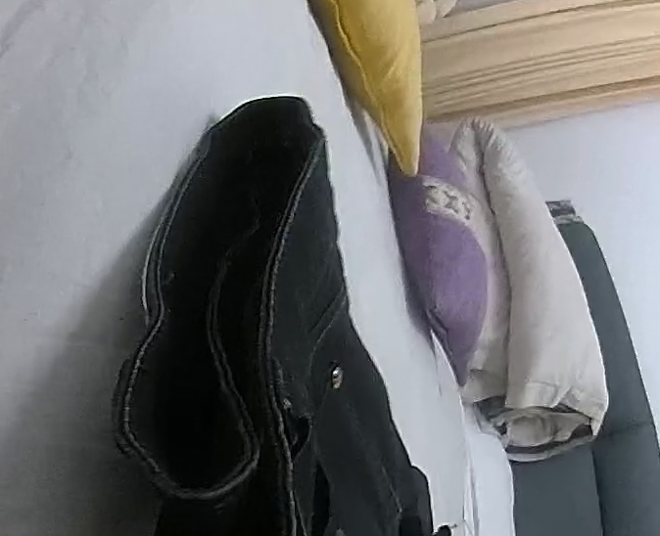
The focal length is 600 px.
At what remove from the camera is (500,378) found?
1.628m

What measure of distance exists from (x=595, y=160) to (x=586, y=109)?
32.3 cm

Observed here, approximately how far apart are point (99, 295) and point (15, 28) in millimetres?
82

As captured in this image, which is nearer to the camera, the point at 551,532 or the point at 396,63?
the point at 396,63

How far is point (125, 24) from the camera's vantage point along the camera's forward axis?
20.9 cm

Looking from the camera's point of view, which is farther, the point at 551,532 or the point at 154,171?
the point at 551,532

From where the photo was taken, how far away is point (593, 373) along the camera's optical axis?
167.4cm

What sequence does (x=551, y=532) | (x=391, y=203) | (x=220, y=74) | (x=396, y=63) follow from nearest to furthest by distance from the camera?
(x=220, y=74) → (x=396, y=63) → (x=391, y=203) → (x=551, y=532)

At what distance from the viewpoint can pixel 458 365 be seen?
112.6cm

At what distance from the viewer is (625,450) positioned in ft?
6.055

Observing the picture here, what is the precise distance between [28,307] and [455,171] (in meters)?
1.012

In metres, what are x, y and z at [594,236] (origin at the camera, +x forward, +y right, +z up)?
(2.432, 1.137, 0.165)

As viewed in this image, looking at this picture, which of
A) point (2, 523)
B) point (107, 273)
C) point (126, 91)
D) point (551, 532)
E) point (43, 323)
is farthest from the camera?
point (551, 532)

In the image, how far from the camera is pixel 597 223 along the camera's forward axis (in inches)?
97.03

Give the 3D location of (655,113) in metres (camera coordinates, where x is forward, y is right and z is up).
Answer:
(2.678, 1.645, 0.815)

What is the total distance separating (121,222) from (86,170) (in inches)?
0.77

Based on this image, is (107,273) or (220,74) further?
(220,74)

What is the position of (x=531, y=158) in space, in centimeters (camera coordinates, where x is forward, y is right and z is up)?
(276.9, 96.5, 53.6)

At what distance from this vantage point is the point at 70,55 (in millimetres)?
168

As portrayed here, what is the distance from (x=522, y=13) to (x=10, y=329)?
267.6cm

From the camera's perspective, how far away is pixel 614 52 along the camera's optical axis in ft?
8.221

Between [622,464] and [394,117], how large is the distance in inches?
63.28

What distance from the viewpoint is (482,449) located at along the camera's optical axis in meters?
1.547
